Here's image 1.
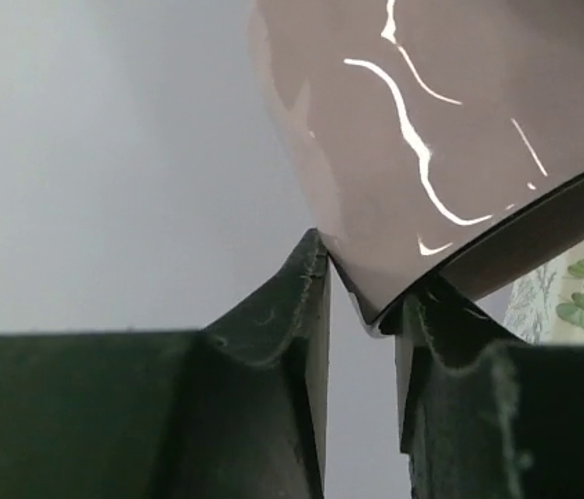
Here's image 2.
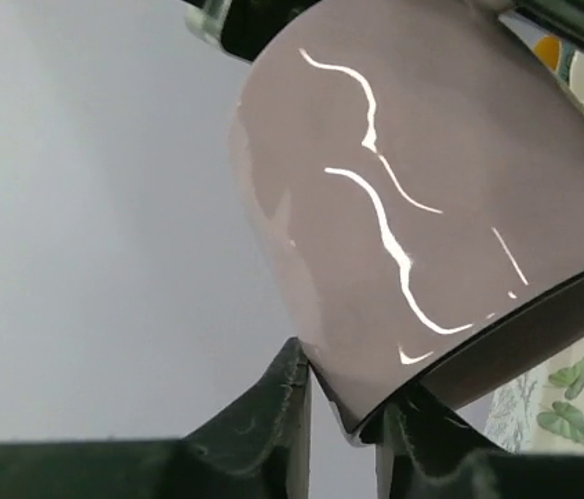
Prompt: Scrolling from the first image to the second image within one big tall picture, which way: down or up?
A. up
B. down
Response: A.

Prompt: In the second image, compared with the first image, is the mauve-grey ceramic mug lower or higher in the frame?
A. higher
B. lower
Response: B.

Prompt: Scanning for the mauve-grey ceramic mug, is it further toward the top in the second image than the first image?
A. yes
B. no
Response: B.

